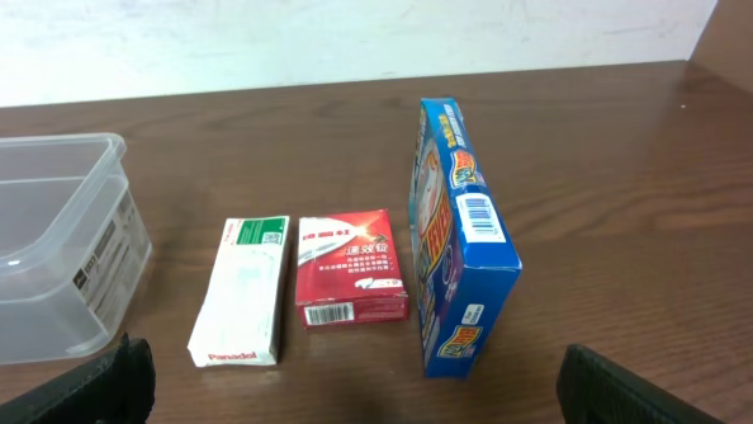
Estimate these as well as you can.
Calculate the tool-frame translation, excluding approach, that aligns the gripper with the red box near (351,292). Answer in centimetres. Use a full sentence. To center the red box near (351,292) on the tool axis, the gripper moves 0.3cm left and 7.4cm down.
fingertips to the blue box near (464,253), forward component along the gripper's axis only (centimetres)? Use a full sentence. To be level with the blue box near (464,253), the gripper must still advance 9.1cm.
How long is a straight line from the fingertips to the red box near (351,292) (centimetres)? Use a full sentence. The separation between the fingertips and the red box near (351,292) measures 16.4cm.
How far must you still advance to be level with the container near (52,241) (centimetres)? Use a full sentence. Moving straight along its axis, the tool tip reaches the level of the container near (52,241) after 11.2cm.
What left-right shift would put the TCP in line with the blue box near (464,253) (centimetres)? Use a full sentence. The sideways correction needed to align the end effector with the blue box near (464,253) is 4.8cm right.
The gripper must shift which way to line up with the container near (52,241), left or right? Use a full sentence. The lateral correction needed for the container near (52,241) is to the left.
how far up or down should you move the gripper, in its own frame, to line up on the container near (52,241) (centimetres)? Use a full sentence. The up/down move of the end effector in its own frame that lines it up with the container near (52,241) is 2.2cm down.
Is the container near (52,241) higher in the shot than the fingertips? Yes.
